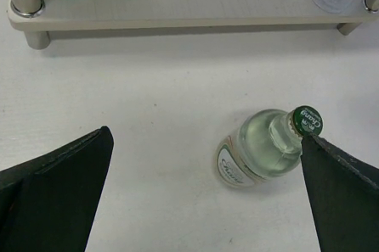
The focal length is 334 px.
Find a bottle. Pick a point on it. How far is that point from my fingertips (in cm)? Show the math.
Where the fingertips would meet: at (205, 139), depth ≈ 14.9 cm
Bottle: at (263, 149), depth ≈ 29.4 cm
Forward = object depth − fingertip depth = 29.4 − 14.9 = 14.5 cm
Right of the fingertips ≈ 4.5 cm
Down from the fingertips ≈ 2.6 cm
Distance = √(forward² + right² + down²) = √(14.5² + 4.5² + 2.6²) = 15.4 cm
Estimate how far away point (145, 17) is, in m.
0.370
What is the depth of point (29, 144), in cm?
34.3
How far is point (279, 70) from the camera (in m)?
0.484
